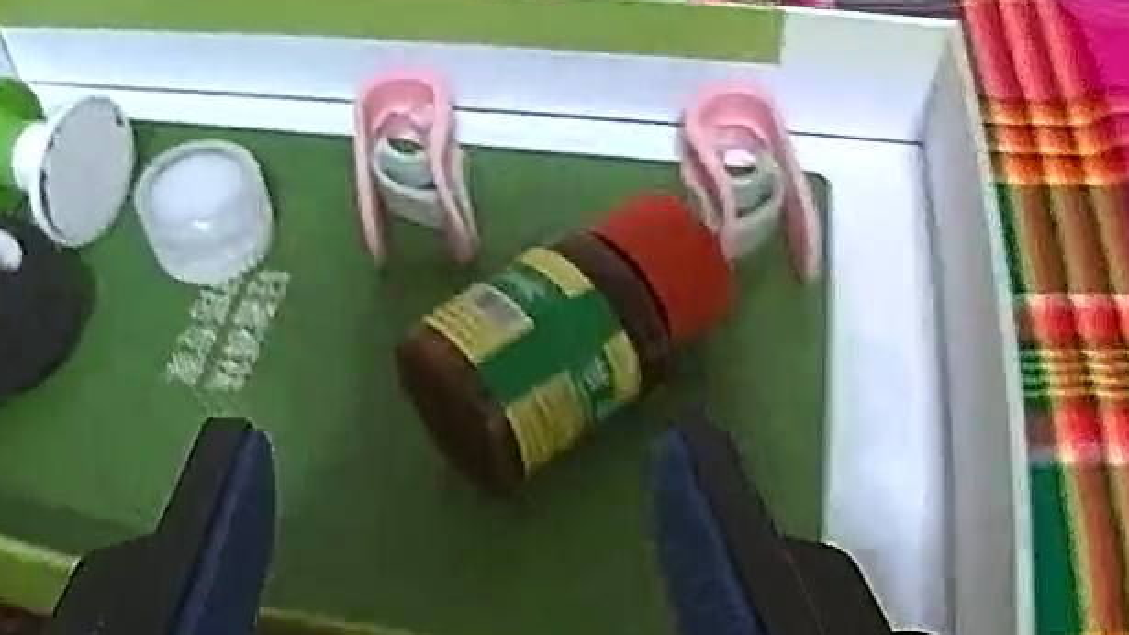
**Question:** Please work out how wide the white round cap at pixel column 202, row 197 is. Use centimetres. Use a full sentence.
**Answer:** From the image, the width of the white round cap at pixel column 202, row 197 is estimated at 2.7 centimetres.

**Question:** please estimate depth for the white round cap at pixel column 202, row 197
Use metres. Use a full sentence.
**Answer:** The white round cap at pixel column 202, row 197 appears at a camera distance of 0.228 metres.

